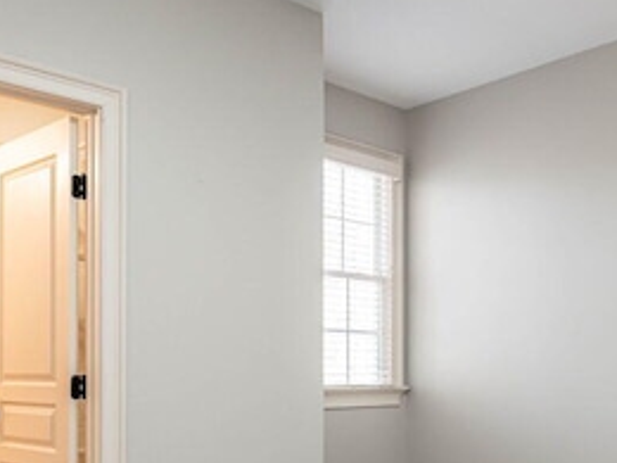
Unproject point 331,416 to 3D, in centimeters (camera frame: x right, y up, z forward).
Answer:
(13, -101, 438)

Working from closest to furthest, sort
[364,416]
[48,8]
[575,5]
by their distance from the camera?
[48,8]
[575,5]
[364,416]

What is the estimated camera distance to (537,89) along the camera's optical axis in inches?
170

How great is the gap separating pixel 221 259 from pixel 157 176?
1.34 feet

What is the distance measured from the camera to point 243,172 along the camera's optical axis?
3457 mm

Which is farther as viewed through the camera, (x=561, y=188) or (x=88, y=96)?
(x=561, y=188)

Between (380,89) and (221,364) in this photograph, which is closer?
(221,364)

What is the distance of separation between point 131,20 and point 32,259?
3.20 ft

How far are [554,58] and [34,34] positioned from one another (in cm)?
250

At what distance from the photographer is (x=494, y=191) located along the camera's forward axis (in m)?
4.44

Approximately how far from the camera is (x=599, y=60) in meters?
4.03

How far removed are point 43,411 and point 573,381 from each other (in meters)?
2.43

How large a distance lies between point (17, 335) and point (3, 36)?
1.14 meters

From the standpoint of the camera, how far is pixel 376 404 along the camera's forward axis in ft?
15.1

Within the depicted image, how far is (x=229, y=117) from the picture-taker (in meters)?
3.44

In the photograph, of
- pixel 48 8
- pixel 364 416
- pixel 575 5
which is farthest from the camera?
pixel 364 416

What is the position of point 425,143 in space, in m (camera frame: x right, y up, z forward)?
(0.70, 0.50, 4.89)

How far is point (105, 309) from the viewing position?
2971mm

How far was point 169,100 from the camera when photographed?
326cm

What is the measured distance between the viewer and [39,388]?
318 cm

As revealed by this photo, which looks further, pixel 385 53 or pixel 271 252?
pixel 385 53

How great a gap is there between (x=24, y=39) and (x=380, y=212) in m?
2.46

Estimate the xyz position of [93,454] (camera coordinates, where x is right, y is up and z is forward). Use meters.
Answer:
(-0.75, -0.79, 2.91)
